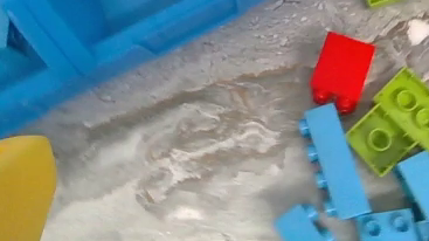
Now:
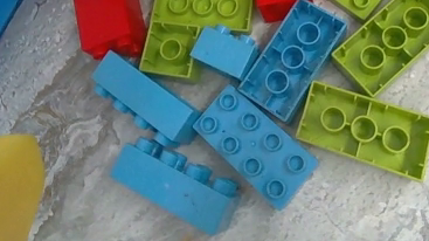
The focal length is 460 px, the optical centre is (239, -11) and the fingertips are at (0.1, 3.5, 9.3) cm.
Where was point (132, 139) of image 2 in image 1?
[298, 183]
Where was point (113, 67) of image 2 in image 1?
[327, 119]
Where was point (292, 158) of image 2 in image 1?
out of view
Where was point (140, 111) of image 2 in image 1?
[327, 174]
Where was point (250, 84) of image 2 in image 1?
[428, 226]
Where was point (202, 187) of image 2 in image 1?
out of view
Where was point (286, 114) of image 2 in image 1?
out of view
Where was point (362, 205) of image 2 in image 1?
out of view
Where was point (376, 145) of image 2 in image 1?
out of view
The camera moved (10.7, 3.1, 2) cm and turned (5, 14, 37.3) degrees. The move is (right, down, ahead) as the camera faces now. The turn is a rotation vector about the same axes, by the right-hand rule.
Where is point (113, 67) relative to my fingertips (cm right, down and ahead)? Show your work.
In image 1: (327, 119)
Lens distortion: small
With the camera's turn undone = (327, 119) rotated by (-5, -14, -37.3) degrees = (294, 111)
Disparity in x = 294 - 113 = 181 px
Pixels from centre = 294 - 239 = 55 px
Depth = (focal length × move right - pixels from centre × move ahead) / disparity = (460 × 10.7 - 55 × 2) / 181 = (4922 - 110) / 181 = 4812 / 181 = 26.6 cm
Right of the camera = (x - centre x) × depth / focal length = (113 - 239) × 26.6 / 460 = -7.3 cm
Down from the camera = (y - centre y) × depth / focal length = (67 - (-11)) × 26.6 / 460 = 4.5 cm
Offset = (right, down, depth) - fingertips = (-7.3, 4.5, 26.6) - (0.1, 3.5, 9.3) = (-7.4, 1.0, 17.3) cm
Between the fingers? no
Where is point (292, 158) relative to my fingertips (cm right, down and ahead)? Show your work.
In image 1: out of view, so can't triangulate
Estimated depth ≈ 23.5 cm
Right of the camera = (x - centre x) × depth / focal length = (292 - 239) × 23.5 / 460 = 2.7 cm
Down from the camera = (y - centre y) × depth / focal length = (158 - (-11)) × 23.5 / 460 = 8.6 cm
Offset = (right, down, depth) - fingertips = (2.7, 8.6, 23.5) - (0.1, 3.5, 9.3) = (2.6, 5.1, 14.2) cm
Between the fingers? no
